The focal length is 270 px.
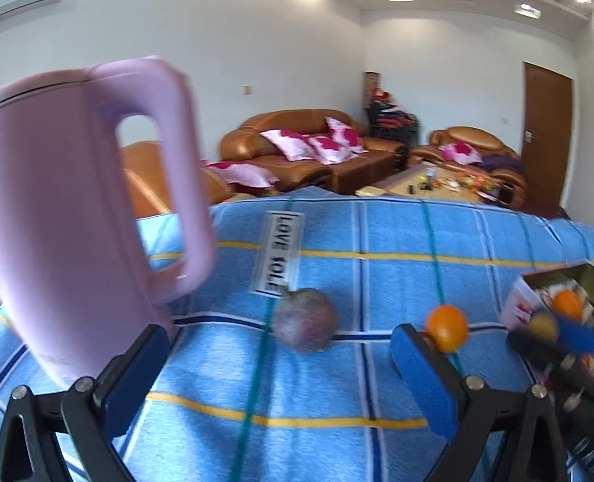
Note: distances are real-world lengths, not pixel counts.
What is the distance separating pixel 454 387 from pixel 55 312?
0.194 meters

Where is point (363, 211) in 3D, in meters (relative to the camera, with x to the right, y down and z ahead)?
(0.072, -0.032, 0.282)

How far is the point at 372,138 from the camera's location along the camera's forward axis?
3.222 m

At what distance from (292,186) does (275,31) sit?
1.962m

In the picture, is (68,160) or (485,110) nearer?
(68,160)

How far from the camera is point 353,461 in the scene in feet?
0.363

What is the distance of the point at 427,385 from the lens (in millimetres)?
75

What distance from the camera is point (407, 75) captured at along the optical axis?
3347 mm

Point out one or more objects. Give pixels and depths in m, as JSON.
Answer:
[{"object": "tall pink kettle", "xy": [67, 222], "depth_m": 0.104}, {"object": "purple fruit", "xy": [307, 324], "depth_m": 0.170}, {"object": "orange", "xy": [446, 334], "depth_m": 0.170}]

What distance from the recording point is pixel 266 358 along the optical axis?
179mm

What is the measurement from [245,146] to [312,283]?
6.893 ft

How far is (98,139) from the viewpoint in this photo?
0.111 meters

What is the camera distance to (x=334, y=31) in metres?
2.889

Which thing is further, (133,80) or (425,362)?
(133,80)

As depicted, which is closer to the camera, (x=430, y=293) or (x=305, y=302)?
(x=305, y=302)

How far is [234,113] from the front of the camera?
2259 mm

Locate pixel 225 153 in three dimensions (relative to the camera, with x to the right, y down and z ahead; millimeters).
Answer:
(-617, -778, 2209)

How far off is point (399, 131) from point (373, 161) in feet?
4.150
